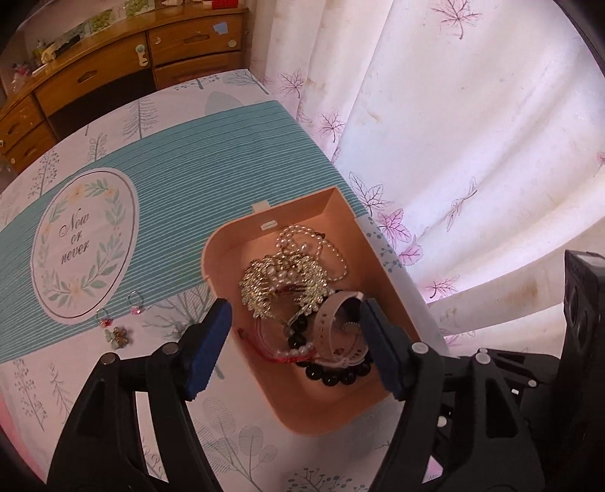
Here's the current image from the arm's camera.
How far off is pixel x=205, y=265 from whoever took this picture?
1. 7.9cm
2. 15.4cm
2
How far off is pixel x=235, y=271 from whoever took this picture?
1. 3.3cm
2. 19.7cm
3. 6.0cm
4. 10.9cm
2
How far off is pixel x=98, y=211 from whoever took this picture?
1. 47.3cm
2. 19.8cm
3. 30.6cm
2
How far off is pixel x=421, y=306 from whoever took this picture?
1. 36.3cm
2. 21.6cm
2
How far off is pixel x=207, y=114 from whoever took this picture?
1. 63.9cm
2. 28.4cm
3. 42.6cm
4. 18.9cm
2
How far off is pixel x=333, y=53 from whoever took this picture?
1. 31.9cm
2. 52.2cm
1
Give me the depth of pixel x=184, y=245.
1. 39.8cm
2. 10.4cm
3. 20.3cm
4. 5.3cm
3
